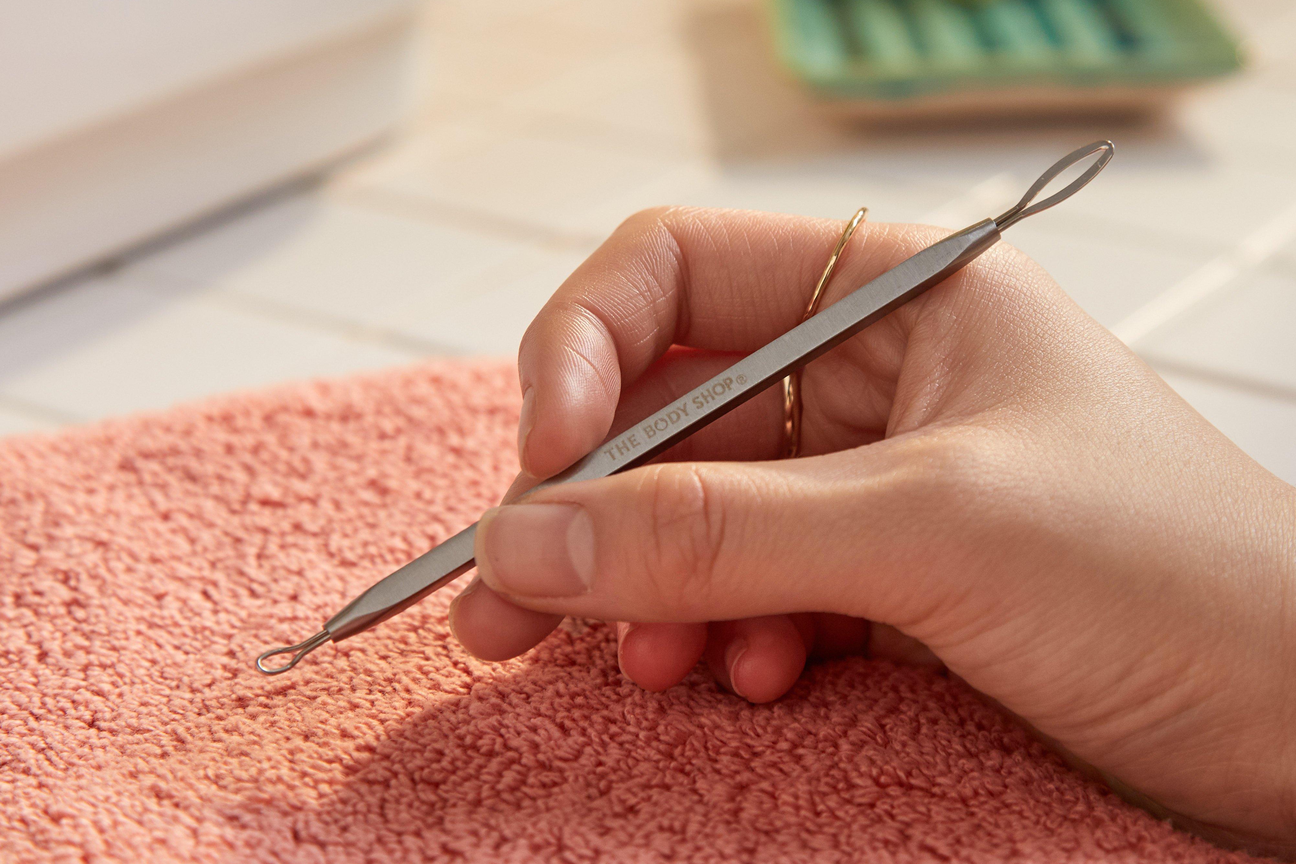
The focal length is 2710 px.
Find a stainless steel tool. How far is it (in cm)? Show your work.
Position in the image: (712, 397)
Endpoints: (261, 669), (1112, 149)
Size in pixels = √((1112 − 261)² + (669 − 149)²) = 997 px
Actual size ≈ 13.1 cm
Distance from the camera = focal length × actual size / size in pixels = 2710 × 13.1 / 997 = 35.6 cm
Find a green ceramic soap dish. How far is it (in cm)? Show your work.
Position in the image: (991, 33)
Endpoints: (771, 20), (1236, 46)
Size in pixels = √((1236 − 771)² + (46 − 20)²) = 466 px
Actual size ≈ 11.5 cm
Distance from the camera = focal length × actual size / size in pixels = 2710 × 11.5 / 466 = 66.9 cm
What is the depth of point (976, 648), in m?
0.35
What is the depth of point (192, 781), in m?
0.35
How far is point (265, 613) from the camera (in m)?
0.39
